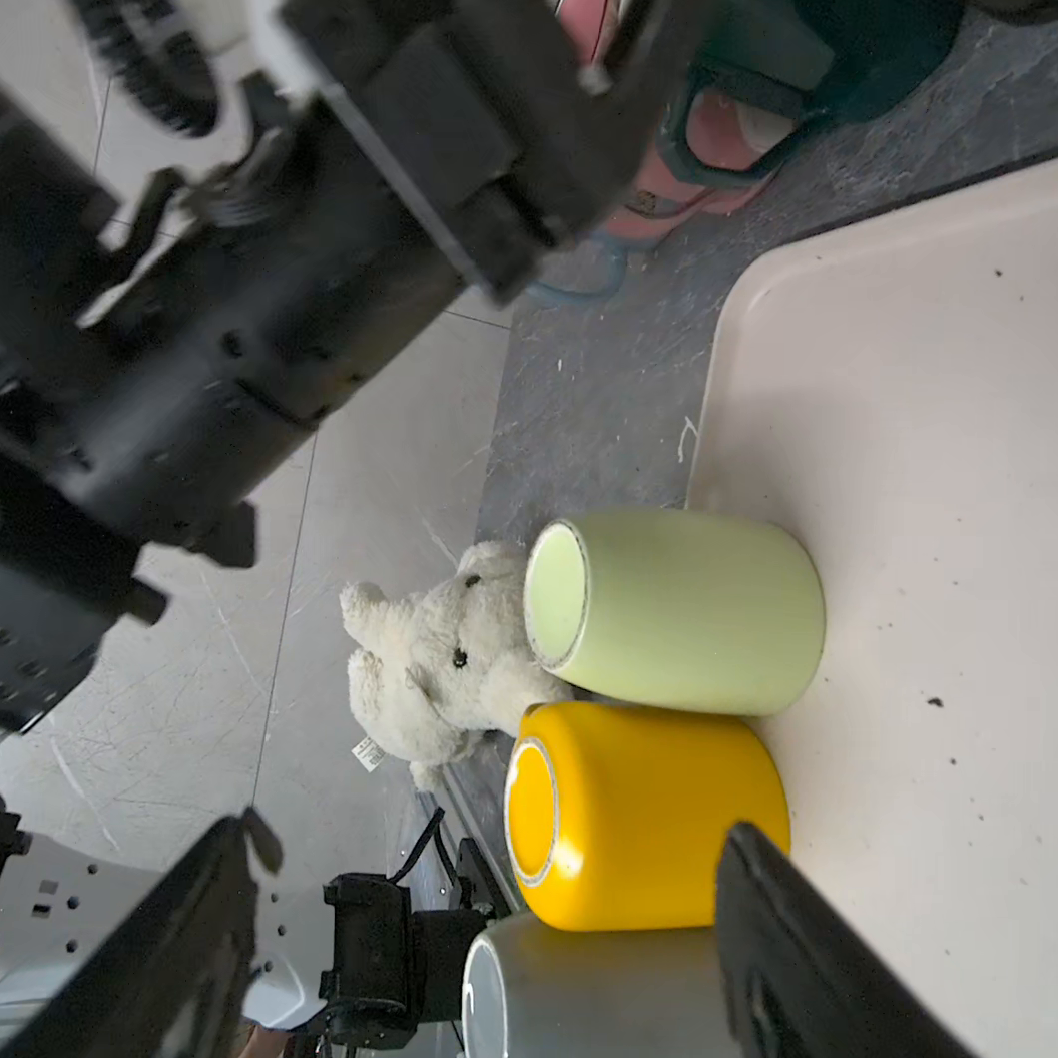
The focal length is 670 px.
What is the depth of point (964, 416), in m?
0.231
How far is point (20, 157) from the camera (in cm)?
14.6
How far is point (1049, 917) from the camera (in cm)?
18.6
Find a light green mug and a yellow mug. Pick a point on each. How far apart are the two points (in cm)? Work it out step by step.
Light green mug: pixel (677, 616), depth ~ 25.6 cm
Yellow mug: pixel (630, 786), depth ~ 25.8 cm
Offset in the image plane ~ 6.4 cm
Depth offset = 25.8 - 25.6 = 0.2 cm
Straight-line distance = sqrt(offset in the image plane**2 + depth offset**2) = sqrt(6.4**2 + 0.2**2) = 6.4 cm
